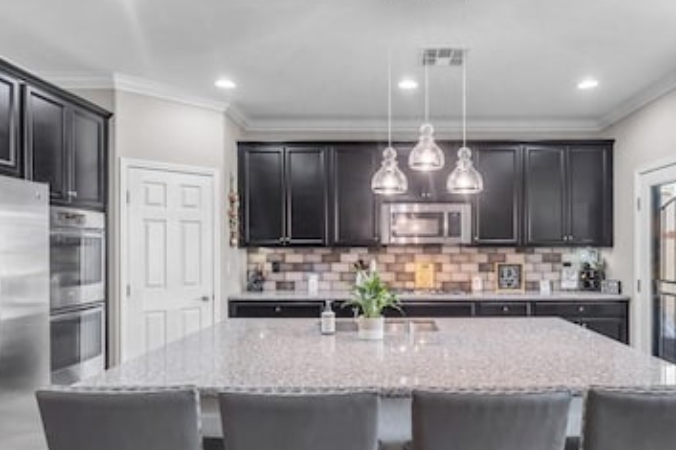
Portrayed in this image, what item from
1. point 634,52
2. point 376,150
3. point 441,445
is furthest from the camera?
point 376,150

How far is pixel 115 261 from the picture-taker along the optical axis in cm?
460

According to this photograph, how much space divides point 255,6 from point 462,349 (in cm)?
203

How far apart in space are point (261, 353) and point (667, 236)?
139 inches

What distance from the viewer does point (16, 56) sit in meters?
4.23

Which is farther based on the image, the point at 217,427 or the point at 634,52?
the point at 634,52

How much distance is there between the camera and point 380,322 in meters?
2.79

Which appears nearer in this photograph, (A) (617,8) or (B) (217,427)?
(B) (217,427)

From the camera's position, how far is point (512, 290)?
5.74m

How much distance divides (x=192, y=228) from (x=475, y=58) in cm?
258

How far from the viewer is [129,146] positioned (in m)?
4.71

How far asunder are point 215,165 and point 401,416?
3452 millimetres

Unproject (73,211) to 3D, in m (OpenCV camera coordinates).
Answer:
(-1.65, -0.07, 4.06)

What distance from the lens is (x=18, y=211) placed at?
10.7 ft

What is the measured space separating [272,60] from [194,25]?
2.22 feet

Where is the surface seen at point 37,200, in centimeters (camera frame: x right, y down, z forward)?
(-158, -12, 344)

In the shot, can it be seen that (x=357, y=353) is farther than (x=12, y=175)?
No

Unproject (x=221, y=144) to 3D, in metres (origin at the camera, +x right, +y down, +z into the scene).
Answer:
(-0.95, -0.66, 5.23)

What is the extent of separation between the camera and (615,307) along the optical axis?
5096 mm

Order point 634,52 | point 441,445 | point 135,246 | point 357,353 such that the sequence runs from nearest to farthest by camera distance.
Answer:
point 441,445 → point 357,353 → point 634,52 → point 135,246

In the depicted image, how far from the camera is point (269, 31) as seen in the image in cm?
359

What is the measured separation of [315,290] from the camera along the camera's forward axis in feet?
19.2

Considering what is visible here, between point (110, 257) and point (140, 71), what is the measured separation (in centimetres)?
134
